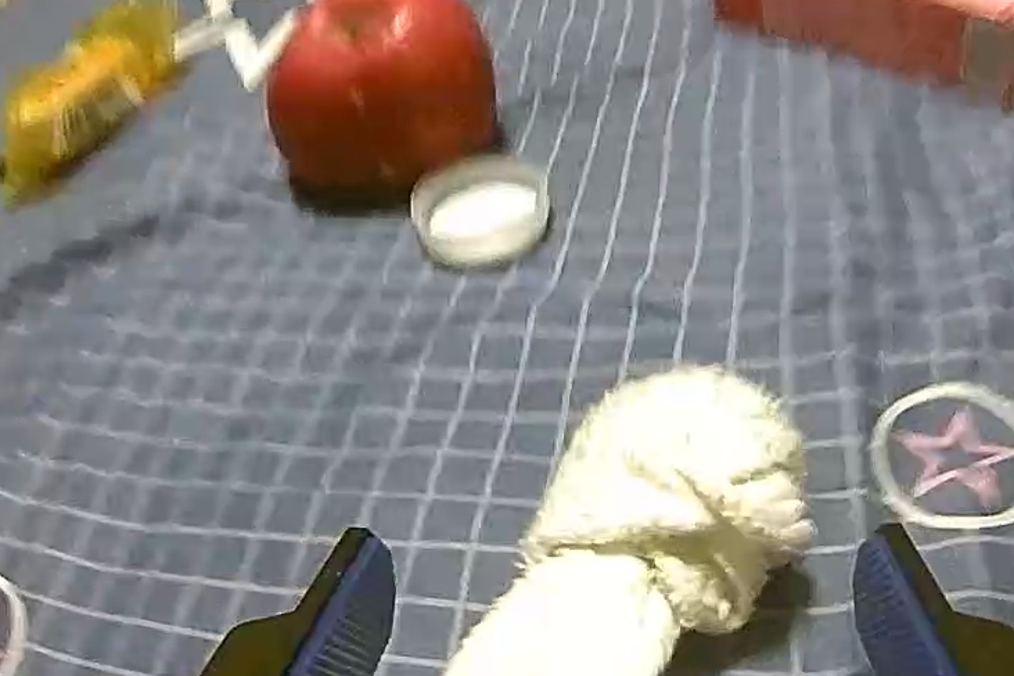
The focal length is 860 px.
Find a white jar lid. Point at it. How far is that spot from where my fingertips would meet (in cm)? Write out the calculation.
Where the fingertips would meet: pixel (629, 557), depth ≈ 12.9 cm
White jar lid: pixel (484, 211), depth ≈ 23.3 cm
Ahead = object depth - fingertip depth = 23.3 - 12.9 = 10.4 cm
Right of the fingertips ≈ -3.9 cm
Down from the fingertips ≈ -6.7 cm
Distance = √(ahead² + right² + down²) = √(10.4² + (-3.9)² + (-6.7)²) = 13.0 cm
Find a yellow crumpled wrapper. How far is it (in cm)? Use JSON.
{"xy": [72, 97], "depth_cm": 29.7}
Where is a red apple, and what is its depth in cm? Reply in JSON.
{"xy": [384, 97], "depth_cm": 22.9}
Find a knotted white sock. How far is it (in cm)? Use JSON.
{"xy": [612, 624], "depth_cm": 11.6}
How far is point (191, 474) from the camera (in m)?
0.183
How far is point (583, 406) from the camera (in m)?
0.187
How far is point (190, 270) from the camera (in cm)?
23.8
